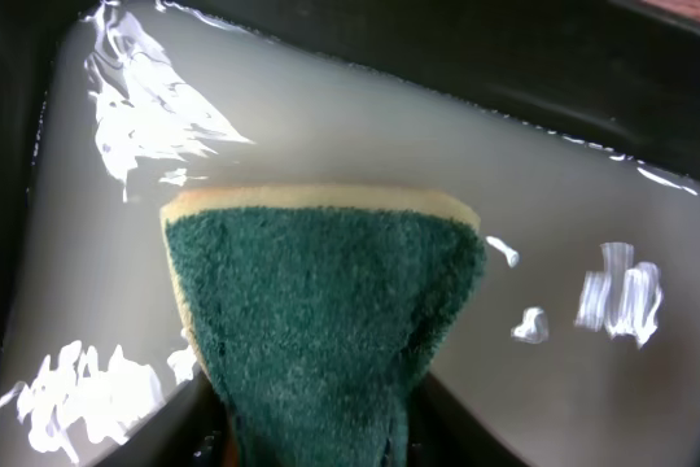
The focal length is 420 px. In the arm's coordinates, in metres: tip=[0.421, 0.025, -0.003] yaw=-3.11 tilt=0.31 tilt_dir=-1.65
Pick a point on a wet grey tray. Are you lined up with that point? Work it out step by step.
Wet grey tray: pixel (328, 143)
Spot straight below the gripper: (311, 383)
Offset right in the image ≈ 0.003 m
Offset up in the image ≈ 0.053 m
Image right, in the arm's axes = (cos(yaw), sin(yaw)) = (cos(-3.11), sin(-3.11)) = (-1.000, -0.032)
Image up, in the arm's axes = (-sin(yaw), cos(yaw)) = (0.032, -1.000)
Move = offset right × image right + offset up × image up = 0.003 × (-1.000, -0.032) + 0.053 × (0.032, -1.000) = (-0.001, -0.053) m
Goal = tip + move = (0.421, 0.025) + (-0.001, -0.053) = (0.420, -0.028) m
Length of the move = √((-0.001)² + (-0.053)²) = 0.053 m
Lined up (within 0.02 m)? 0.053 ≥ 0.02, so no
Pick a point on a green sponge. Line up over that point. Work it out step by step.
Green sponge: pixel (322, 311)
Spot straight below the gripper: (311, 383)
Offset right in the image ≈ 0.001 m
Offset up in the image ≈ 0.024 m
Image right, in the arm's axes = (cos(yaw), sin(yaw)) = (cos(-3.11), sin(-3.11)) = (-1.000, -0.032)
Image up, in the arm's axes = (-sin(yaw), cos(yaw)) = (0.032, -1.000)
Move = offset right × image right + offset up × image up = 0.001 × (-1.000, -0.032) + 0.024 × (0.032, -1.000) = (0.000, -0.024) m
Goal = tip + move = (0.421, 0.025) + (0.000, -0.024) = (0.421, 0.001) m
Length of the move = √(0.000² + (-0.024)²) = 0.024 m
Lined up before the move (within 0.02 m)? 0.024 ≥ 0.02, so no
